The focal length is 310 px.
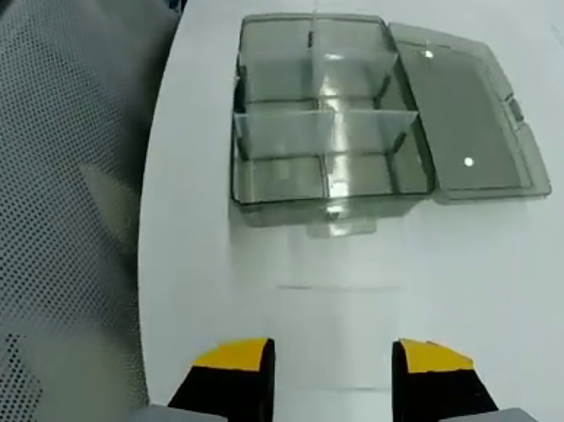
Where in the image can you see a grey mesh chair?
(25,183)

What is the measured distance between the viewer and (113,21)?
8.61 inches

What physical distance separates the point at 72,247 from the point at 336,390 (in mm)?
194

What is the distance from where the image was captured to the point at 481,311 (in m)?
0.18

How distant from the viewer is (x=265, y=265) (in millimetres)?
198

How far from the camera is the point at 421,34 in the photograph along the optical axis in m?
0.22

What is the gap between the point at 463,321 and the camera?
0.18m

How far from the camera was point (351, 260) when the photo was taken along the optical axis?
19.7cm

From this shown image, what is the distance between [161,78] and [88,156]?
0.12 metres

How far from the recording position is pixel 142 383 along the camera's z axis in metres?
0.18

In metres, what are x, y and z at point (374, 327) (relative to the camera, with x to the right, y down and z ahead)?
(0.057, 0.076, 0.181)

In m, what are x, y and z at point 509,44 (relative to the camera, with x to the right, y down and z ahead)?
(0.281, -0.217, 0.273)

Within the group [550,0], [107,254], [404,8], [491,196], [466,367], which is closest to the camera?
[466,367]

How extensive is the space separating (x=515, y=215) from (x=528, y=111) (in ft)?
0.43

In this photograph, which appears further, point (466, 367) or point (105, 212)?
point (105, 212)

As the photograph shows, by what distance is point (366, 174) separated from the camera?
0.21 m

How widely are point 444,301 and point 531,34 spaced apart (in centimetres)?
42.2

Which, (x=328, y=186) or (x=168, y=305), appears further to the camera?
(x=328, y=186)
